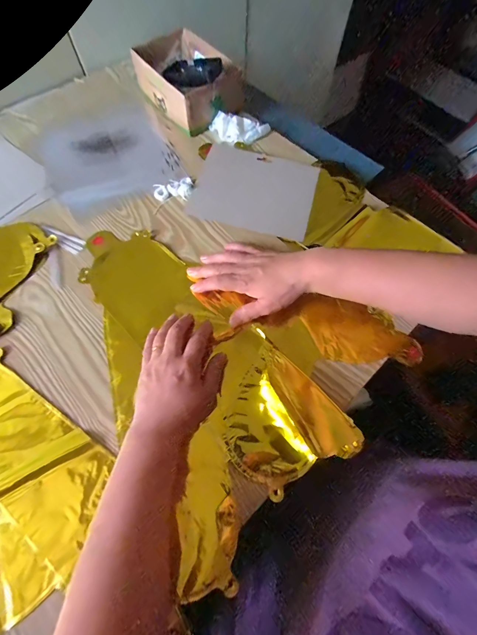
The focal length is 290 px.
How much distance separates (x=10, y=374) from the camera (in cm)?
35.1

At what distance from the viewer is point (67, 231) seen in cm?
44.4

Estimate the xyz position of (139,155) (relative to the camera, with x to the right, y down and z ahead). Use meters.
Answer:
(-0.173, -0.284, 0.502)

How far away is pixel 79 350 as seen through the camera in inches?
14.54

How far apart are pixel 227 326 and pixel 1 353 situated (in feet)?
0.951

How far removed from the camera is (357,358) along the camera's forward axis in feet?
1.219

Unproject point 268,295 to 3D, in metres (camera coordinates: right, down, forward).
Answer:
(0.039, -0.028, 0.363)

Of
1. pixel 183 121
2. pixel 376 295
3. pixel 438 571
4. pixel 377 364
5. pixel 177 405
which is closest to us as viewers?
pixel 438 571

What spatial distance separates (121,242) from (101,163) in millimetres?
172

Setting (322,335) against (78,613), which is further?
(322,335)

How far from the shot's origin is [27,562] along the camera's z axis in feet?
0.918

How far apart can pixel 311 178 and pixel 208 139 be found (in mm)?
215

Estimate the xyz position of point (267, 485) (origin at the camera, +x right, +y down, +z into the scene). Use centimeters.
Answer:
(3.1, 18.0, 30.7)

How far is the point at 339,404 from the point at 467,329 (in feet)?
0.500

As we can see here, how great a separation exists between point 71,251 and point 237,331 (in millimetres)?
278

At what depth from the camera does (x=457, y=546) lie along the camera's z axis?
183 mm

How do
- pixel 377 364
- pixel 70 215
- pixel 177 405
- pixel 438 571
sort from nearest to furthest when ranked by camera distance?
pixel 438 571 → pixel 177 405 → pixel 377 364 → pixel 70 215

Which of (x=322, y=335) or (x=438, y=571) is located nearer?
(x=438, y=571)

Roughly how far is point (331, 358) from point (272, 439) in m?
0.127

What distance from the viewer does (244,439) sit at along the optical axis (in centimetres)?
32.8

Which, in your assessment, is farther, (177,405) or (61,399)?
(61,399)

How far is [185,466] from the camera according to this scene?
0.280 m

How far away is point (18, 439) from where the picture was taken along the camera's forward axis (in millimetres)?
322
